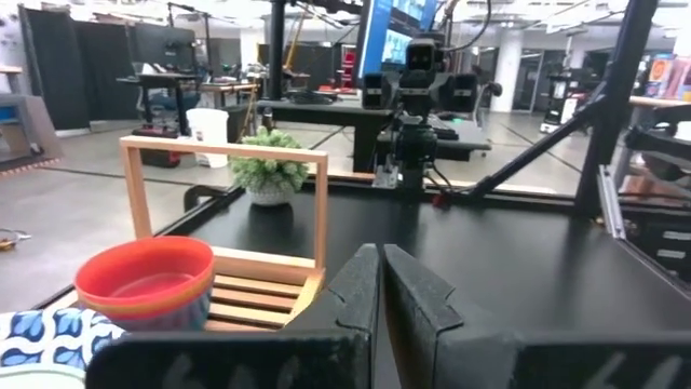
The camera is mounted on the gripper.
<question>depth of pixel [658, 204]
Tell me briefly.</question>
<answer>Its depth is about 0.775 meters.</answer>
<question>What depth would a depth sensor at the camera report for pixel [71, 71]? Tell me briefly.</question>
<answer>Estimated at 4.867 meters.</answer>
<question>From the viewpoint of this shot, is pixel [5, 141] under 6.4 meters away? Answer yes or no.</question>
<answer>yes</answer>
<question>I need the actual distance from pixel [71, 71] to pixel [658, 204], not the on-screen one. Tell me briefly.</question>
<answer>About 6.403 meters, straight-line.</answer>
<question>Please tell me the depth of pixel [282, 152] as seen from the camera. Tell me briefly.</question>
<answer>Pixel [282, 152] sits about 0.387 meters away.</answer>
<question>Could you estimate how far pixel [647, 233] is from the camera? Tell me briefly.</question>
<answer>0.749 meters.</answer>
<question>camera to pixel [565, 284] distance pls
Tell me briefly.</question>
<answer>0.479 meters or so.</answer>
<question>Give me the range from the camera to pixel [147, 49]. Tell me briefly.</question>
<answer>I'd say 4.635 meters.</answer>
